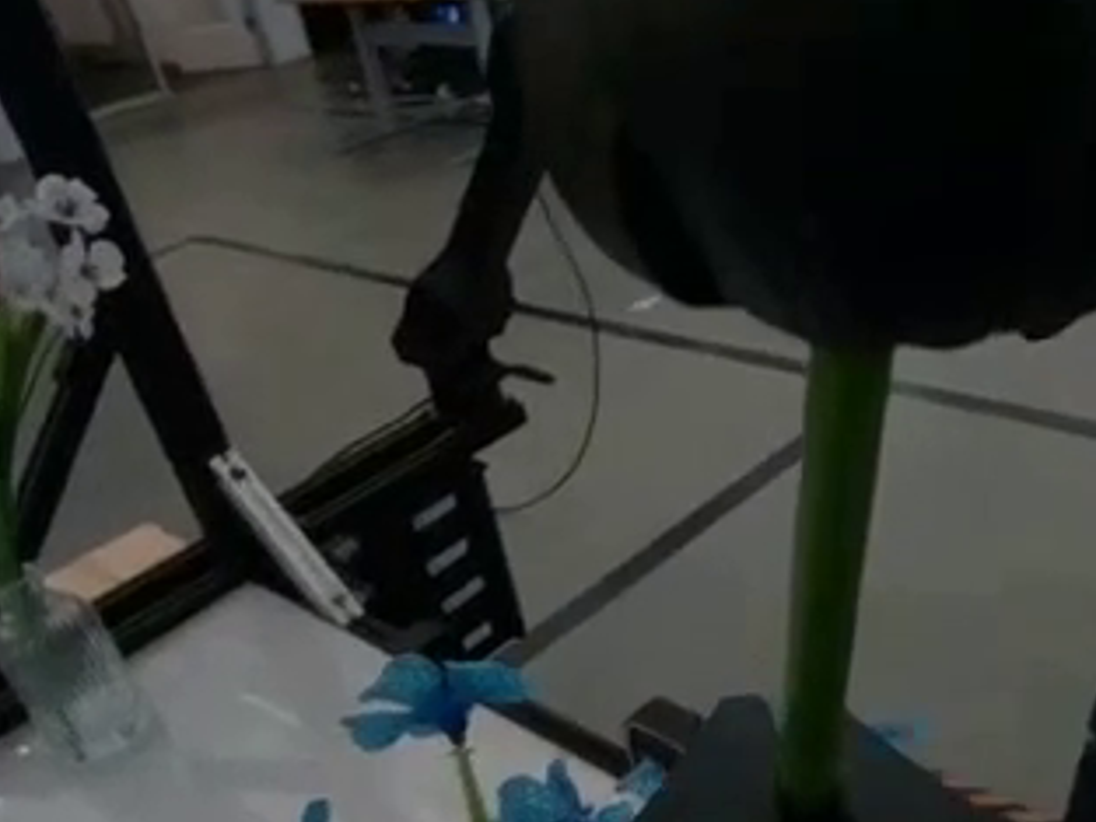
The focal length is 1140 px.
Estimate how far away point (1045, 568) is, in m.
2.08
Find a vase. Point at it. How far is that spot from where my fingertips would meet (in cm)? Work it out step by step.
Where the fingertips would meet: at (802, 757), depth ≈ 11.0 cm
Vase: at (54, 652), depth ≈ 67.6 cm
Forward = object depth - fingertip depth = 67.6 - 11.0 = 56.6 cm
Right of the fingertips ≈ -39.6 cm
Down from the fingertips ≈ 3.7 cm
Distance = √(forward² + right² + down²) = √(56.6² + (-39.6)² + 3.7²) = 69.2 cm
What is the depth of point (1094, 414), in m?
2.52
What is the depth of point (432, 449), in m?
0.97
